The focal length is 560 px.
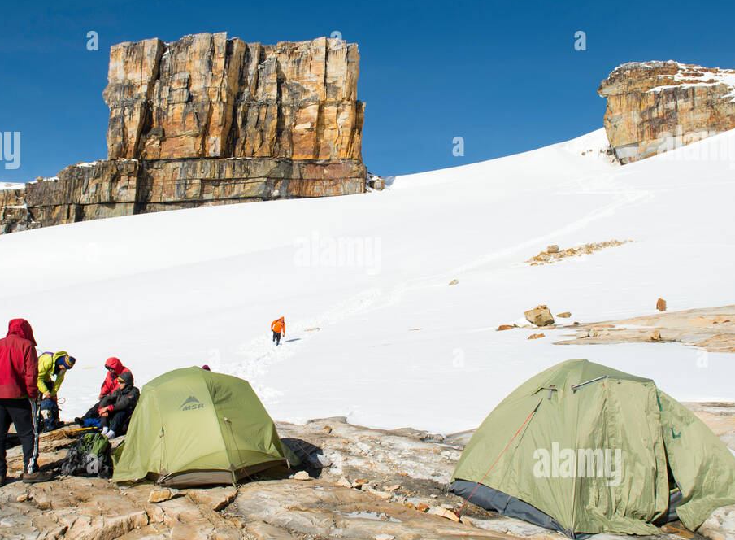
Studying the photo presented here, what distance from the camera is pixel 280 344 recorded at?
17.4 m

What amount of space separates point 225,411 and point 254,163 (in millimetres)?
67598

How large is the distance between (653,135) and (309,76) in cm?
4493

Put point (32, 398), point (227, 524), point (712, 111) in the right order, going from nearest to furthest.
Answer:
point (227, 524) → point (32, 398) → point (712, 111)

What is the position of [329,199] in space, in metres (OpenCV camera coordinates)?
(-3.67, -6.57, 52.74)

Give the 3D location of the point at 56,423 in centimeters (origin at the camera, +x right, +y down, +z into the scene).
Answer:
(-502, 247, 867)

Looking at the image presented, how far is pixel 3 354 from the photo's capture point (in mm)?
6052

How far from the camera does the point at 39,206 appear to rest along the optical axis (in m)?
72.0

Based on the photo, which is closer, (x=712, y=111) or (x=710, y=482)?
(x=710, y=482)

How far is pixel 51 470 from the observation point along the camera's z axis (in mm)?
6559

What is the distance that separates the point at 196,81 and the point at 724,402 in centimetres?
7732

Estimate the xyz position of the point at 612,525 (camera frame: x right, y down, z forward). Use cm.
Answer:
(243, 255, 564)

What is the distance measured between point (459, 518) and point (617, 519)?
5.16ft

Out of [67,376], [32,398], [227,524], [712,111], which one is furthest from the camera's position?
[712,111]

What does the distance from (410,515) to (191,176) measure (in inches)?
2793

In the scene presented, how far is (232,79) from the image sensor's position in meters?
75.9

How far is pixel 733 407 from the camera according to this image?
340 inches

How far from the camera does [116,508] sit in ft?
17.6

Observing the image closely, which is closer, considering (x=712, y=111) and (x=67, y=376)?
(x=67, y=376)

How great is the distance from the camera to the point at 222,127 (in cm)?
7382

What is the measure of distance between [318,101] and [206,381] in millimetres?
73567

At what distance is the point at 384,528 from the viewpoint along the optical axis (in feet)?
17.0

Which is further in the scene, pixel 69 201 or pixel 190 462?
pixel 69 201
